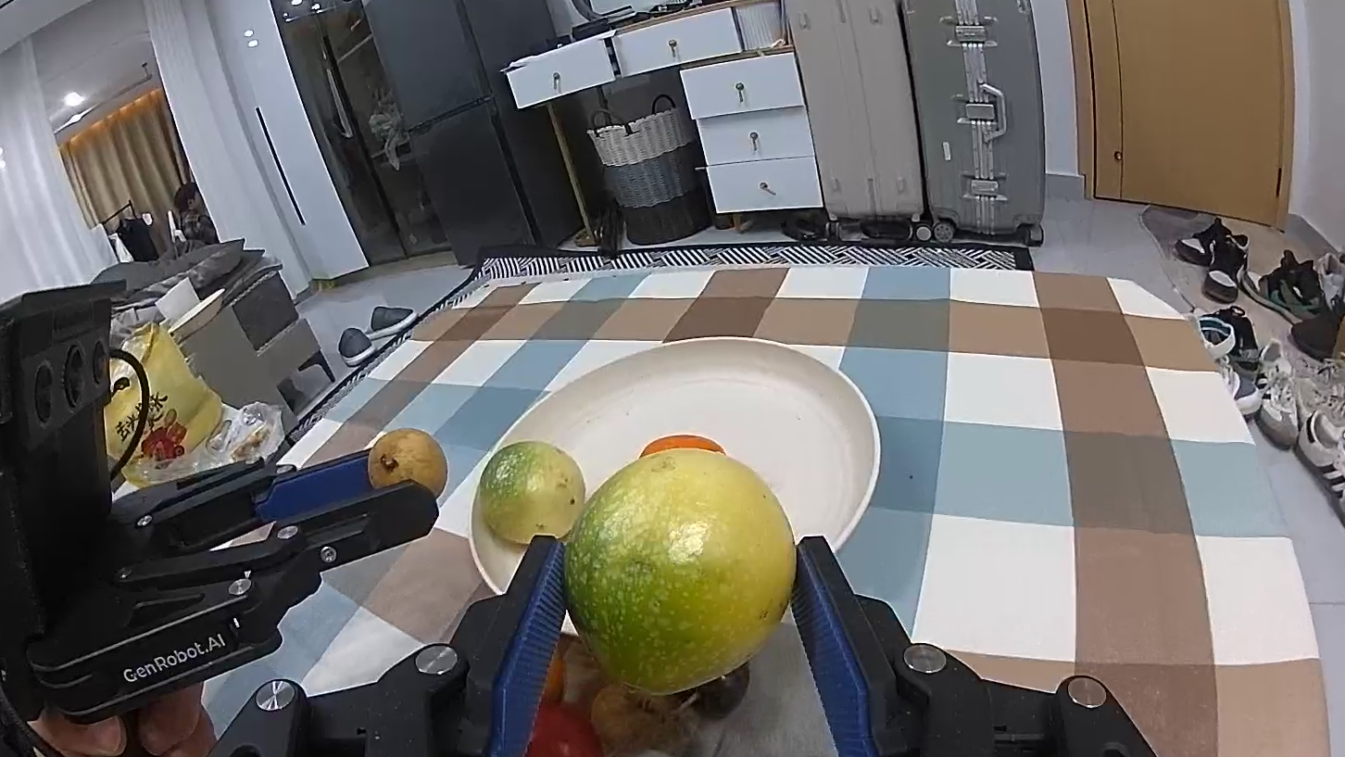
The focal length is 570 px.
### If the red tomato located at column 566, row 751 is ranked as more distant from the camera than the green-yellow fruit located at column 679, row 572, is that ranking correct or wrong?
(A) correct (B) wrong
A

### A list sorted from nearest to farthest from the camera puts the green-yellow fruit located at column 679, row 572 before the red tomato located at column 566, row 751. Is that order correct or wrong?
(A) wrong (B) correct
B

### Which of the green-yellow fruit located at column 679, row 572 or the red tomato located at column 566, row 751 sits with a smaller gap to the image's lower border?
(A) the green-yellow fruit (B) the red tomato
B

